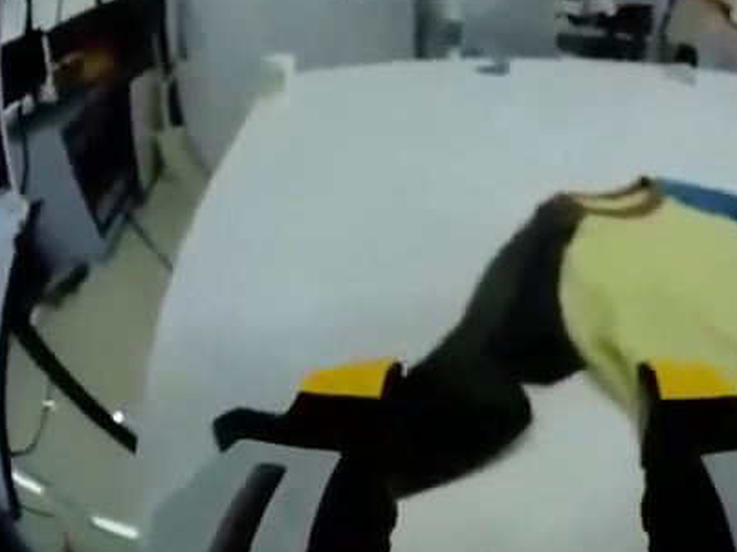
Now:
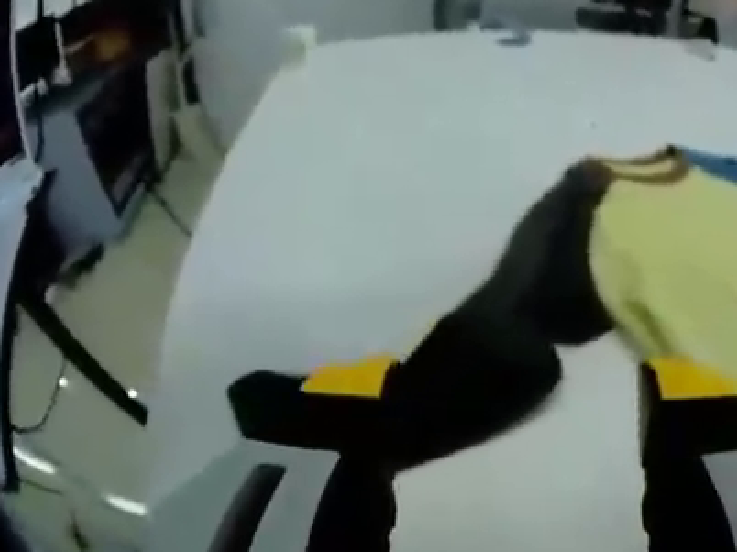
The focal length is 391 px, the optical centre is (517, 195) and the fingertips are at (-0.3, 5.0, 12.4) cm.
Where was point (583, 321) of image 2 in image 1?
[553, 362]
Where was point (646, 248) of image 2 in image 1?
[618, 283]
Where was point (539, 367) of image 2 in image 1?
[508, 410]
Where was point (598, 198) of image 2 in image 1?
[569, 235]
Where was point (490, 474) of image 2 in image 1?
[470, 507]
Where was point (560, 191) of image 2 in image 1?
[530, 229]
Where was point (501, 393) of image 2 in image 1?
[474, 433]
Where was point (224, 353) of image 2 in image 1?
[208, 383]
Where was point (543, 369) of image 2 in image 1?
[512, 412]
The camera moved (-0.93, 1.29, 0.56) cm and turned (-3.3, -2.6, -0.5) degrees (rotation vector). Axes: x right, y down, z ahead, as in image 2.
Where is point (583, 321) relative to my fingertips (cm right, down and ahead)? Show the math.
Same point in image 1: (553, 362)
Lens distortion: too large to triangulate
Depth ≈ 25.3 cm
Right of the camera ≈ 4.5 cm
Down from the camera ≈ 8.6 cm
Offset = (right, down, depth) - fingertips = (4.5, 8.6, 25.3) - (-0.3, 5.0, 12.4) = (4.8, 3.6, 12.9) cm
Would closing now pinch that exact spot? no
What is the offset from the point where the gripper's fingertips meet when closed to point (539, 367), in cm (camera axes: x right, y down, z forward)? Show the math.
Same point in image 1: (508, 410)
Lens distortion: too large to triangulate
Depth ≈ 20.3 cm
Right of the camera ≈ 1.2 cm
Down from the camera ≈ 9.6 cm
Offset = (right, down, depth) - fingertips = (1.2, 9.6, 20.3) - (-0.3, 5.0, 12.4) = (1.5, 4.6, 7.9) cm
Would closing now pinch that exact spot? no
